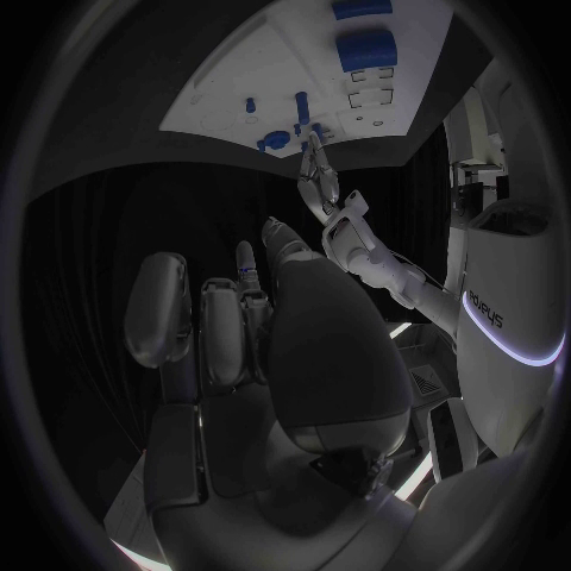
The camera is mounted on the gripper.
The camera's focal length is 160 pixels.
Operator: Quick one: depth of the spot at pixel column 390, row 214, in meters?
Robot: About 1.057 m from the camera.
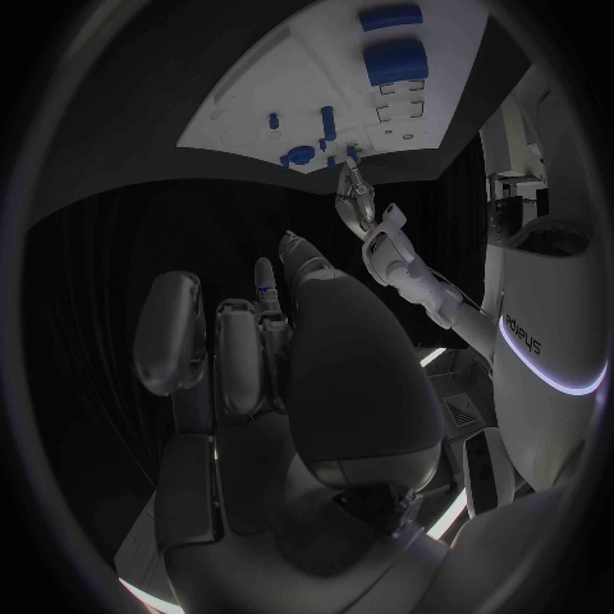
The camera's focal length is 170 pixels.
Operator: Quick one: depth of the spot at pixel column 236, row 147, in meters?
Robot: About 0.247 m from the camera.
